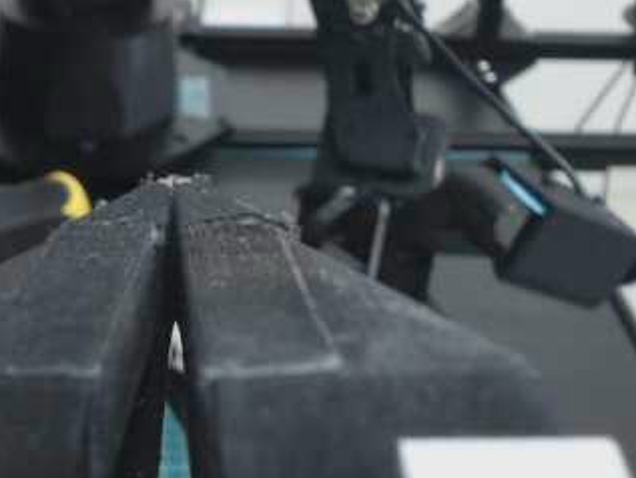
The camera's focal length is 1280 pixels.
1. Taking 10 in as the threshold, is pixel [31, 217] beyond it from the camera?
yes
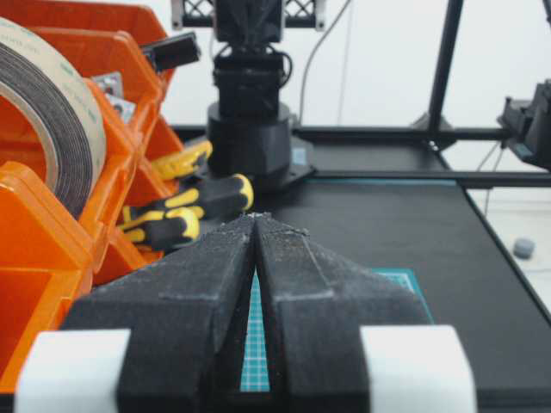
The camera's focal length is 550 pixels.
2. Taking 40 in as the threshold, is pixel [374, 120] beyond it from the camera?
yes
